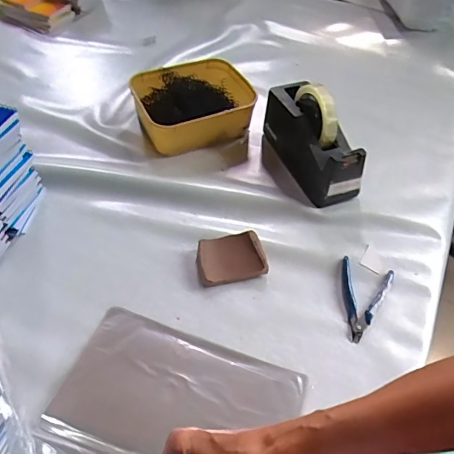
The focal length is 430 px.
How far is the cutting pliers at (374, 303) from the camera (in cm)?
56.0
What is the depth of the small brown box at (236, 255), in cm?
58.5
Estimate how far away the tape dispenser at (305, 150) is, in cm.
68.4
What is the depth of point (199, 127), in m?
0.728
